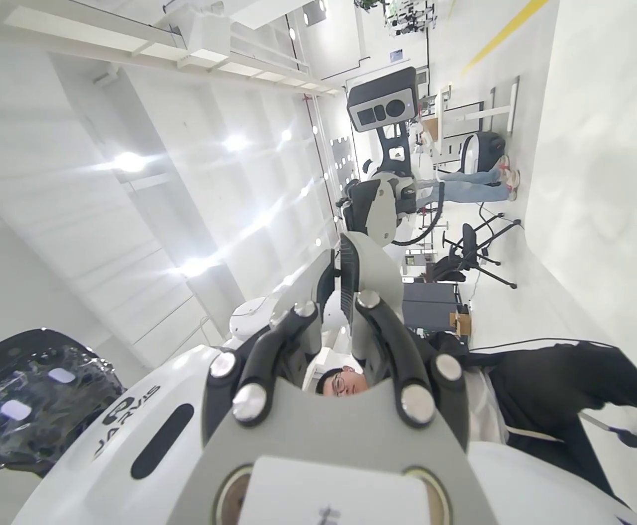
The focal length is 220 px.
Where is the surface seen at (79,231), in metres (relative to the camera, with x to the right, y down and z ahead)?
(-3.324, -0.182, 2.858)

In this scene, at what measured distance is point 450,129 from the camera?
3.16m

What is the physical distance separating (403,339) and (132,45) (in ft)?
17.71

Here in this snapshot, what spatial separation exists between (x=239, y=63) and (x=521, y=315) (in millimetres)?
5712

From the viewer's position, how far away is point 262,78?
15.991 feet

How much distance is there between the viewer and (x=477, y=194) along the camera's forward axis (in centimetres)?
230.6

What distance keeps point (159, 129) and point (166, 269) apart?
2185 mm

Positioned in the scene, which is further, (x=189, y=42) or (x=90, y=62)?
(x=189, y=42)

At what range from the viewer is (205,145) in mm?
3912

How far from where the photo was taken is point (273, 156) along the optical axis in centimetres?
513.2

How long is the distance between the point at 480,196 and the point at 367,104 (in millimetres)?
2582

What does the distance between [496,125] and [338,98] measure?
16.047ft

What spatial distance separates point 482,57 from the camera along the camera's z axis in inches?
113.67

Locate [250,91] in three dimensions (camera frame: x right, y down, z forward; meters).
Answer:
(-1.862, -3.273, 4.705)

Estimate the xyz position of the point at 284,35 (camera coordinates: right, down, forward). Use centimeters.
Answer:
(-126.1, -498.8, 525.3)

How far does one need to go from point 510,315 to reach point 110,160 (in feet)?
18.05

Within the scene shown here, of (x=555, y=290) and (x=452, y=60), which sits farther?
(x=452, y=60)

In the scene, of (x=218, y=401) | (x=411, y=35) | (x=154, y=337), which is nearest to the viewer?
(x=218, y=401)

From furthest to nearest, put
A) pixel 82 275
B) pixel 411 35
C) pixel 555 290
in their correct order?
pixel 411 35, pixel 82 275, pixel 555 290

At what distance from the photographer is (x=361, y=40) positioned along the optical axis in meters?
5.24

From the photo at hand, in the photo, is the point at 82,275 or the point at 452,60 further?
the point at 452,60

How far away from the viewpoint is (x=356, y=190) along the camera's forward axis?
18.5cm

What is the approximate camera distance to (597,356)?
0.57m
